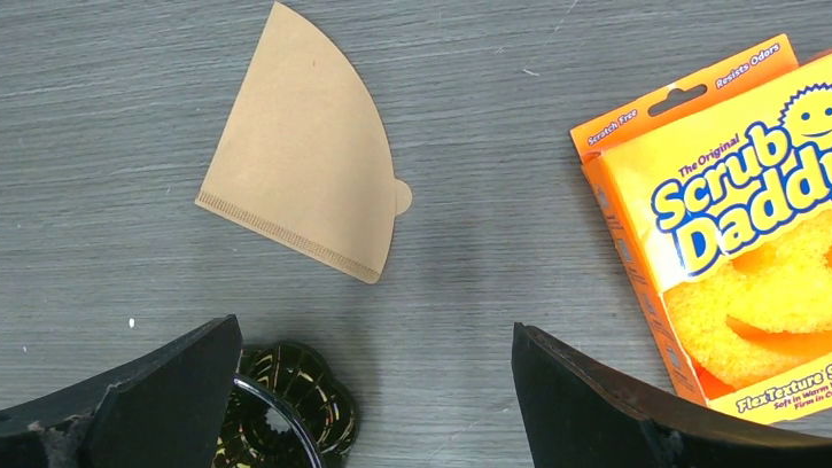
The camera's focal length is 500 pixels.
- the orange sponge box at (743, 254) left or right of hand: Right.
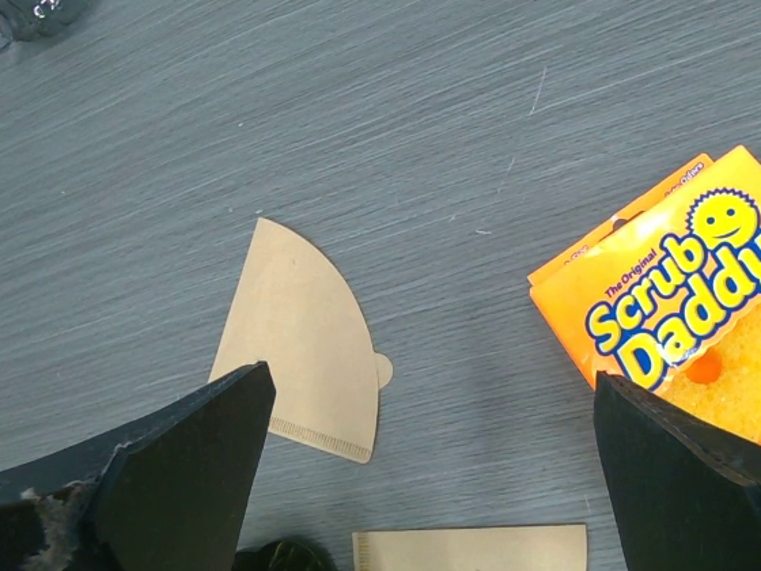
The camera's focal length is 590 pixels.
- the orange Scrub Daddy package at (756, 328) left or right of hand: Right.
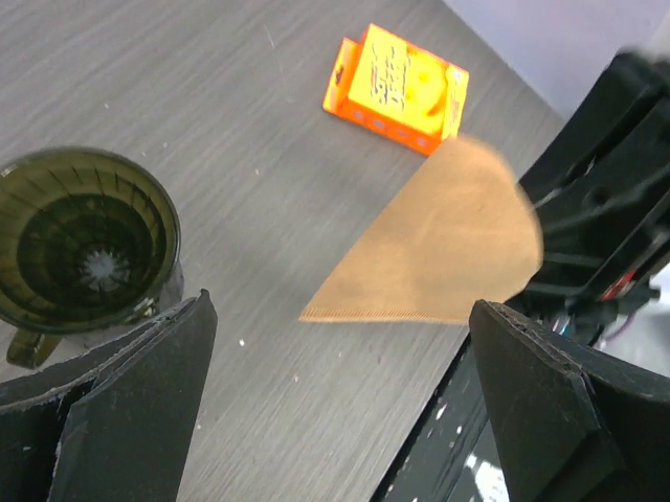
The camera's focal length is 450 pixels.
- the filter left or right of hand: Right.
